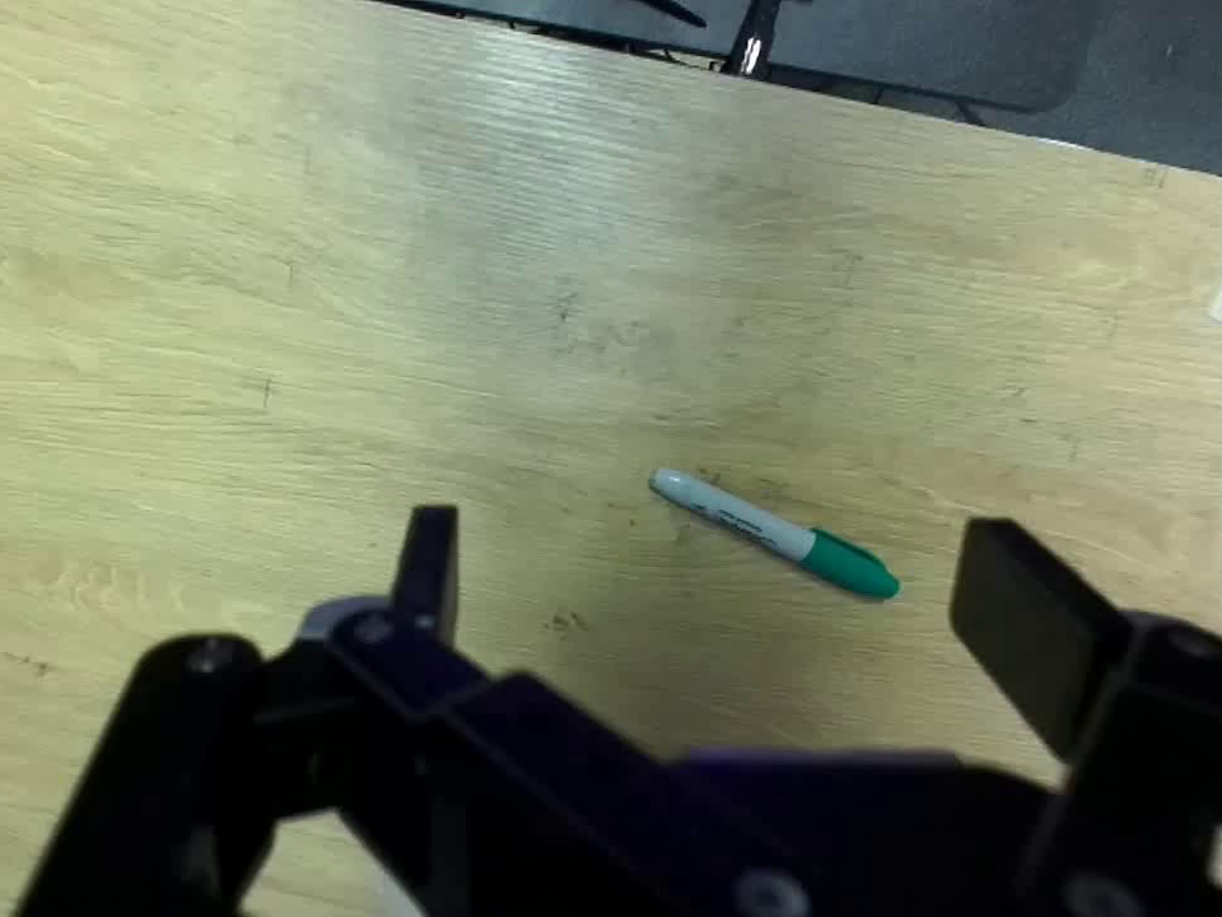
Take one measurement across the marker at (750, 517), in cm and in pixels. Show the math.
Real size ≈ 14.1 cm
Edge pixels: (656, 470), (896, 590)
Size in pixels = sqrt((896 - 656)^2 + (590 - 470)^2) = 268 px
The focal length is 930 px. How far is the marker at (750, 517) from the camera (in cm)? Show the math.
Depth = focal length * real size / size in pixels = 930 * 14.1 / 268 = 48.9 cm
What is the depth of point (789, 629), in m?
0.508
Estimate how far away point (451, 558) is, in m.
0.141
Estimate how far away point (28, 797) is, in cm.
56.8
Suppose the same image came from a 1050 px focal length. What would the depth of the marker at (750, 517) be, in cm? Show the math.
Depth = focal length * real size / size in pixels = 1050 * 14.1 / 268 = 55.2 cm
